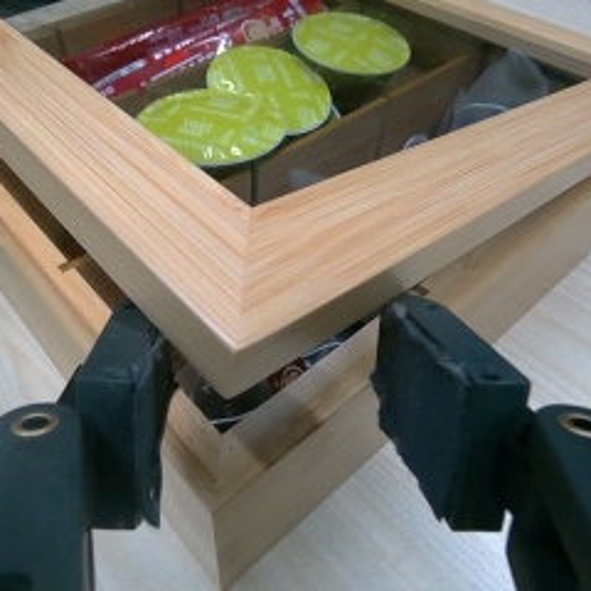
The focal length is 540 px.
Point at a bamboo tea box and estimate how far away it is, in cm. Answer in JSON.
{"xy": [259, 252], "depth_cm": 8.1}
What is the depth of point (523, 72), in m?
0.211
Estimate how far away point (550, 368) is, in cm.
21.5
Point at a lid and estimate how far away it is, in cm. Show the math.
Position in the image: (350, 43)
Opposite edges: (293, 35), (410, 52)
Size in pixels = sqrt((410 - 293)^2 + (52 - 35)^2) = 118 px
True size: about 5.2 cm
Depth = focal length * true size / size in pixels = 540 * 5.2 / 118 = 23.8 cm
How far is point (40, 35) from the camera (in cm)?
24.3
